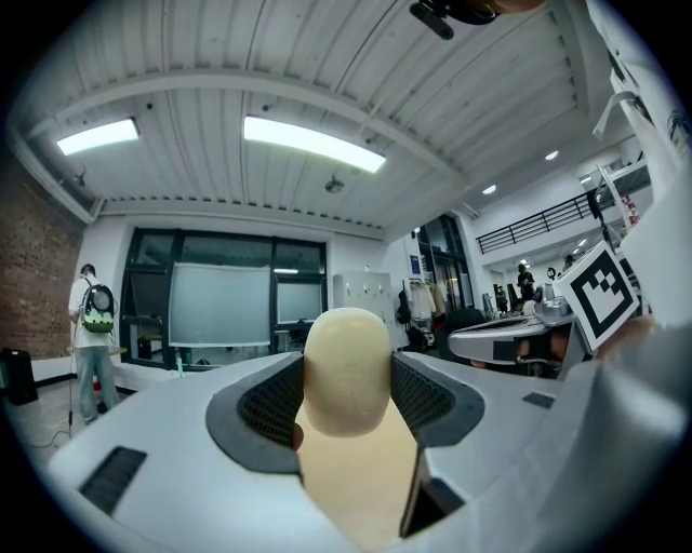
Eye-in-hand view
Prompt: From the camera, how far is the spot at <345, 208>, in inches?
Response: 101.5

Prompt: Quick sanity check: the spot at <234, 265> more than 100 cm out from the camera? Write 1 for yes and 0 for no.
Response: 1

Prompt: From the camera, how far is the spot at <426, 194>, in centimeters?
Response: 223.8

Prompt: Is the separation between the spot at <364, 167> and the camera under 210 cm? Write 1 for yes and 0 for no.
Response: 1

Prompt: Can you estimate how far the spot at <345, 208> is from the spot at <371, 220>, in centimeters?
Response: 64.5

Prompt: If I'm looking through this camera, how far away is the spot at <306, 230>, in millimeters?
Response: 2639

